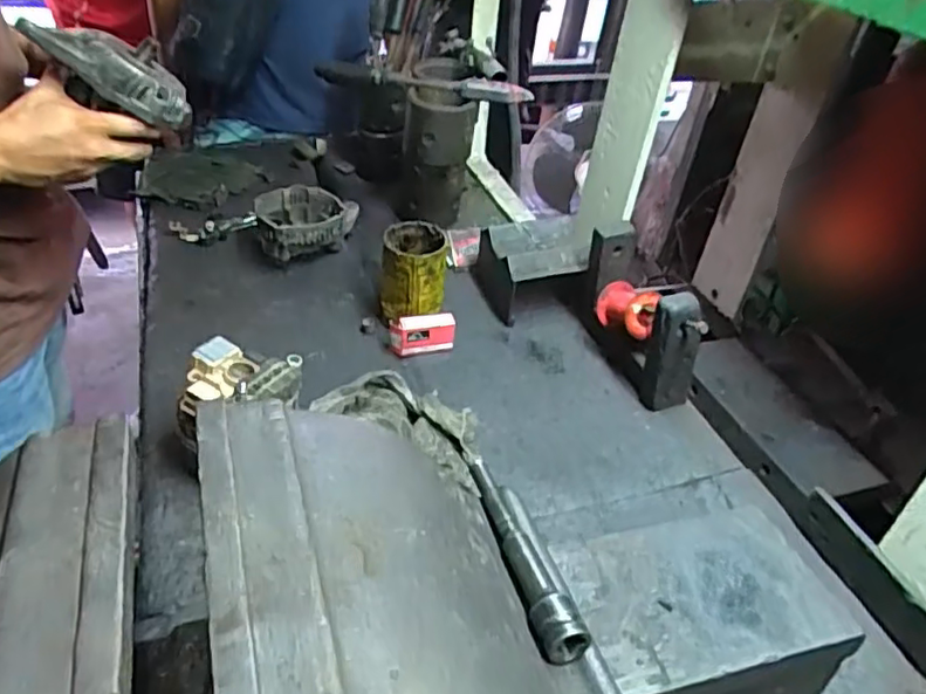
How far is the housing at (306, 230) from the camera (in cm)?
100.7
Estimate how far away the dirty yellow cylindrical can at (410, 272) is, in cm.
86.9
